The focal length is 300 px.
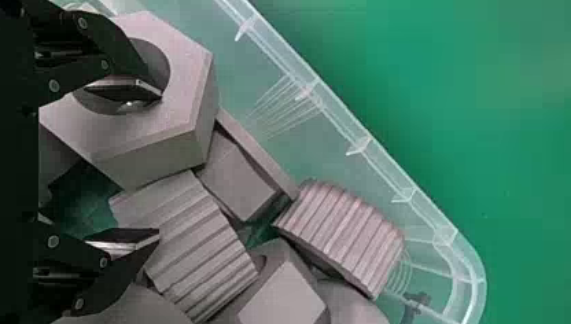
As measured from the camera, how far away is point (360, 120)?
0.365 m

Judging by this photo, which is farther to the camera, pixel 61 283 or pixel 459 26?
pixel 459 26

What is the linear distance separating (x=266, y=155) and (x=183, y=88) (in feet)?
0.230

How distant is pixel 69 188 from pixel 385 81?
1.180ft

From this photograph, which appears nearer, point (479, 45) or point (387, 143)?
point (387, 143)

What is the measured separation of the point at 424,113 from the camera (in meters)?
0.403

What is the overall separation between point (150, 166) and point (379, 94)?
0.304 meters

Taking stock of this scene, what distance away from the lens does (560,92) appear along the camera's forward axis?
1.739 ft

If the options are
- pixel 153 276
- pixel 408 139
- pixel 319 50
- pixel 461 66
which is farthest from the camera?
pixel 461 66

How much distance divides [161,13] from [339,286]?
0.244 metres

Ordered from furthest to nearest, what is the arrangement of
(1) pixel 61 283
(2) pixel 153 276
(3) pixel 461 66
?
1. (3) pixel 461 66
2. (2) pixel 153 276
3. (1) pixel 61 283

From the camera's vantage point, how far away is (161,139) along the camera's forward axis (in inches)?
5.92

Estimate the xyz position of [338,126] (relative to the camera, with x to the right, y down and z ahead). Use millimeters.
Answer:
(32, -21, 179)

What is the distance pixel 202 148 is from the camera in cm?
17.2

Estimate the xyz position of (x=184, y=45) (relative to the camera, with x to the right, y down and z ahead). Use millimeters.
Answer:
(-60, -69, 176)

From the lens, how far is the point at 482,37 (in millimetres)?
464

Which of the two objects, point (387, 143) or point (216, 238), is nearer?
point (216, 238)

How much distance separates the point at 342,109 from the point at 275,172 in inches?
2.50

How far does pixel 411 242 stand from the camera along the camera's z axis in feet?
0.758

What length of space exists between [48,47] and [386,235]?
0.218 m

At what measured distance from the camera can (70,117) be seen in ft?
0.496

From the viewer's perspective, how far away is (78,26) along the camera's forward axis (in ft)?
0.327

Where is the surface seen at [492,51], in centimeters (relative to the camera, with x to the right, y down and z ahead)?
(33.1, -17.7, 47.0)
